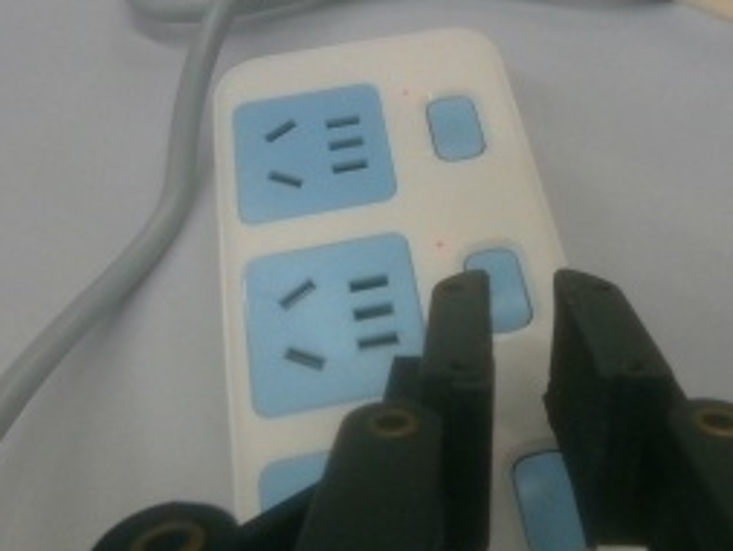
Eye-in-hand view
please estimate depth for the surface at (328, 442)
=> roughly 0.116 m
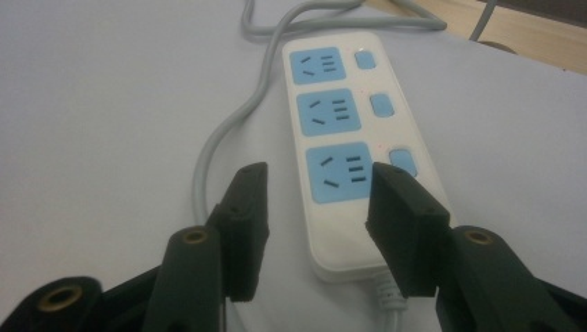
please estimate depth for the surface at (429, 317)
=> roughly 0.146 m
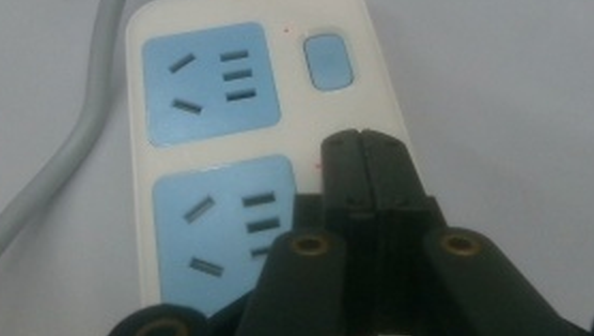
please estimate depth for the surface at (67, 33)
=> roughly 0.169 m
